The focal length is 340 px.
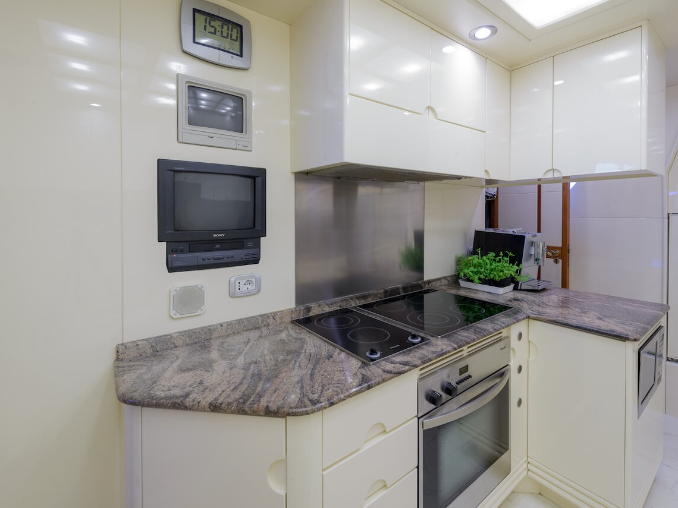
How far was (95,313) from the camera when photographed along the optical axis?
44.3 inches

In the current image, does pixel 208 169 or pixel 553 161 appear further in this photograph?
pixel 553 161

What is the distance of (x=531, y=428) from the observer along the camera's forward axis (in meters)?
1.57

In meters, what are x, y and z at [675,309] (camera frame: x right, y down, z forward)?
(2.26, 0.37, 2.13)

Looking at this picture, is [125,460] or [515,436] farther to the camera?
[515,436]

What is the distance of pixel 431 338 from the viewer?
125 centimetres

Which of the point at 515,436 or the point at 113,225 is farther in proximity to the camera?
the point at 515,436

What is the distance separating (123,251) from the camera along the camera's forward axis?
1.16m

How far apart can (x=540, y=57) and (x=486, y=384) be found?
5.75ft

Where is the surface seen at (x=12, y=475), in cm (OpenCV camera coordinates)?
(-94, 64, 102)

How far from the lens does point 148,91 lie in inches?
46.3

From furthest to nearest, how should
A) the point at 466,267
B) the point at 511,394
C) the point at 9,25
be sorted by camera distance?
the point at 466,267
the point at 511,394
the point at 9,25

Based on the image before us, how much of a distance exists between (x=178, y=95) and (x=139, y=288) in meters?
0.69

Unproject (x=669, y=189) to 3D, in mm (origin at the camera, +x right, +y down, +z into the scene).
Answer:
(2214, -430, 2132)

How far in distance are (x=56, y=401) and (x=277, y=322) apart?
74 cm

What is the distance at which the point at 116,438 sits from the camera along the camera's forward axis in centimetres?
115

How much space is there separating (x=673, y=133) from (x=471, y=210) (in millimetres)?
1387

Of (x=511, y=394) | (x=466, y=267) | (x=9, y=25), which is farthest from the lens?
(x=466, y=267)

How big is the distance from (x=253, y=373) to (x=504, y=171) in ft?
5.64

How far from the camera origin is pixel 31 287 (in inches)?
40.9

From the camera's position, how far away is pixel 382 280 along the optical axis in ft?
6.15

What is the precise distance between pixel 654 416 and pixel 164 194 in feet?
7.66

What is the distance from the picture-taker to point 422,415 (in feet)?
3.67
